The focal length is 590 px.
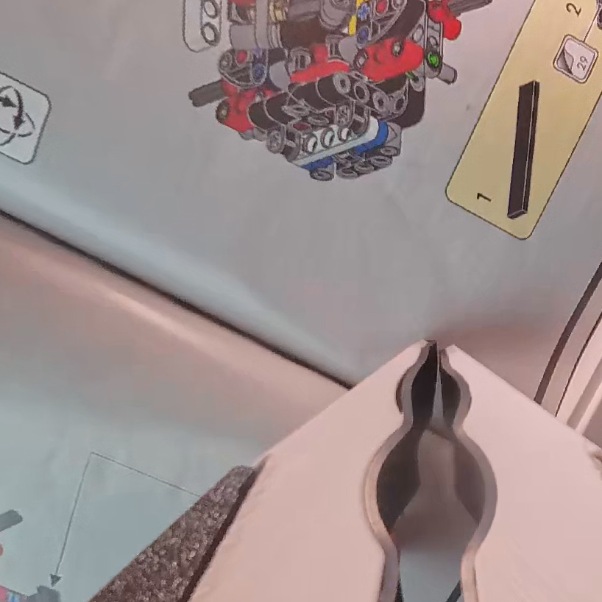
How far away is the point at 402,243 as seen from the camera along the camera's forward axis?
13.9cm

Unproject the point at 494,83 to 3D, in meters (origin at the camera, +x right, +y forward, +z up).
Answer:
(0.047, 0.145, 0.050)

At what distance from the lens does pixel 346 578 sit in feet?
0.237

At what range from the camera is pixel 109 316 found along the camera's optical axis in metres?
0.150

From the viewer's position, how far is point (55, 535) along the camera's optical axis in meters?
0.152

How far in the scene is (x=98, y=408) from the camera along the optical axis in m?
0.154

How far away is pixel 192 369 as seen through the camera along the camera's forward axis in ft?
0.482

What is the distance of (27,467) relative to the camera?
6.08 inches

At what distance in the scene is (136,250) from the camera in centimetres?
14.8

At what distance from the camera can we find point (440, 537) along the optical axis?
136 mm
